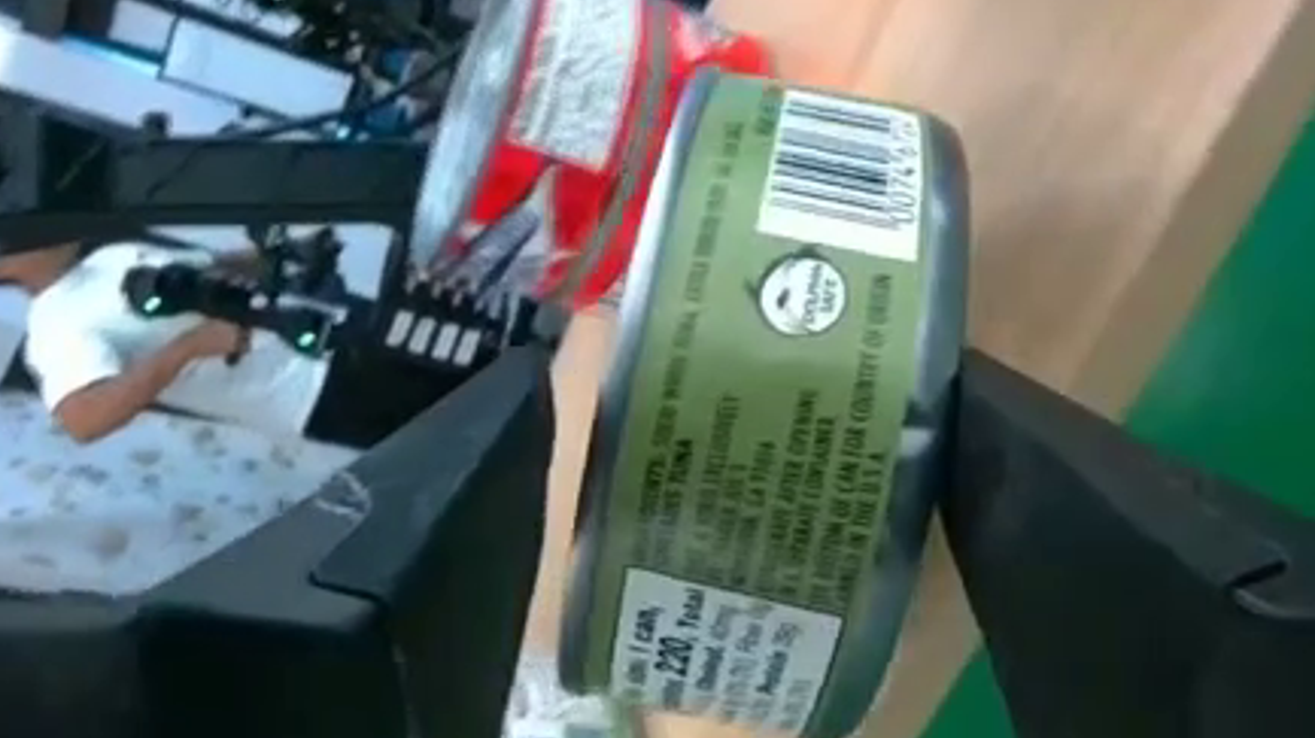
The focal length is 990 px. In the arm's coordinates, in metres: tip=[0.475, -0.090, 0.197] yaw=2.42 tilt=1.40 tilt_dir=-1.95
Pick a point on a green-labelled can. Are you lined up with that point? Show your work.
Green-labelled can: at (760, 420)
Spot straight below the gripper: (762, 397)
Gap right in the picture ≈ 0.007 m
Gap up in the picture ≈ -0.009 m
Picture right, in the arm's axes = (cos(yaw), sin(yaw)) = (cos(2.42), sin(2.42)) = (-0.751, 0.661)
Picture up, in the arm's axes = (-sin(yaw), cos(yaw)) = (-0.661, -0.751)
Move = gap right · picture right + gap up · picture up = 0.007 · (-0.751, 0.661) + (-0.009) · (-0.661, -0.751) = (0.001, 0.011) m
New position = tip + move = (0.475, -0.090) + (0.001, 0.011) = (0.476, -0.079) m
Distance to move = √(0.001² + 0.011²) = 0.011 m
Lined up (within 0.02 m)? 0.011 < 0.02, so yes
